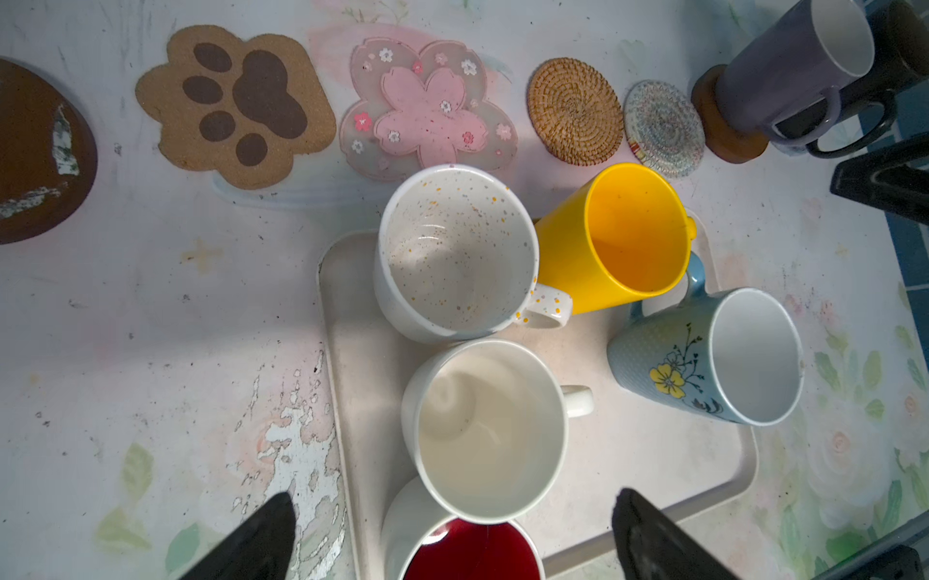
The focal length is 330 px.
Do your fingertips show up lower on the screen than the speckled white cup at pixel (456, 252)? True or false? True.
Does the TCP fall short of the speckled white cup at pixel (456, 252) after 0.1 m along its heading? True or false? True
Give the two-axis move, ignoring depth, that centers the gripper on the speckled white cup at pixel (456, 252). That's 0.001 m right and 0.007 m up.
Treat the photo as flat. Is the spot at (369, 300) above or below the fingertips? In the photo, the spot at (369, 300) is above the fingertips.
